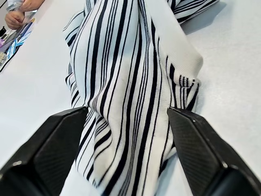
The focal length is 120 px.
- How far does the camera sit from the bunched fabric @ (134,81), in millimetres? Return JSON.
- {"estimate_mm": 119}
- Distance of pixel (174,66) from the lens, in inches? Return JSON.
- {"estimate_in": 4.0}
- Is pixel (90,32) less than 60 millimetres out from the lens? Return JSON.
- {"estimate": false}
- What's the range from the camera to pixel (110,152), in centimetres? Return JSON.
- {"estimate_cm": 9.1}
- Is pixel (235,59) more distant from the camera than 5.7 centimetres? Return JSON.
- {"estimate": true}
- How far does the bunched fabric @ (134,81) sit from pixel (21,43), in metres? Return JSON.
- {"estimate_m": 0.667}
